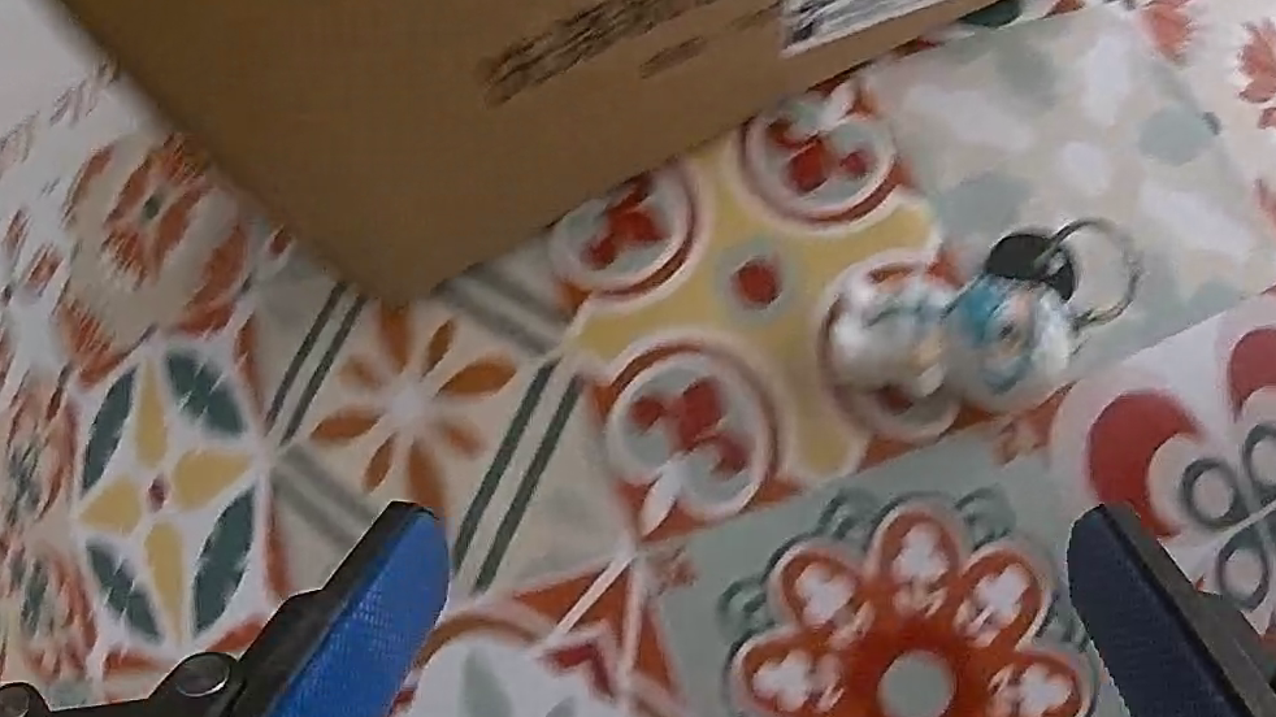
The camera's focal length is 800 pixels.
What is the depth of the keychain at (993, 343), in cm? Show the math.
Physical size ≈ 2.9 cm
Edge pixels: (975, 276), (1012, 410)
Apparent size = √((1012 - 975)² + (410 - 276)²) = 139 px
Depth = focal length × physical size / apparent size = 800 × 2.9 / 139 = 16.7 cm
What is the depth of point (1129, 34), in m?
0.21
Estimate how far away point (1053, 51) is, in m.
0.21
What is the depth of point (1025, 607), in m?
0.16
